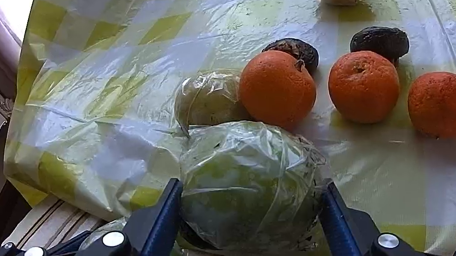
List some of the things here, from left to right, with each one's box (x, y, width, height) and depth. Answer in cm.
1. plastic-wrapped potato: [174, 70, 77, 63]; 17.1 cm
2. orange fruit: [239, 50, 77, 80]; 14.7 cm
3. dark avocado: [262, 38, 57, 37]; 18.7 cm
4. orange fruit: [328, 51, 72, 72]; 13.8 cm
5. dark avocado: [350, 26, 59, 39]; 15.6 cm

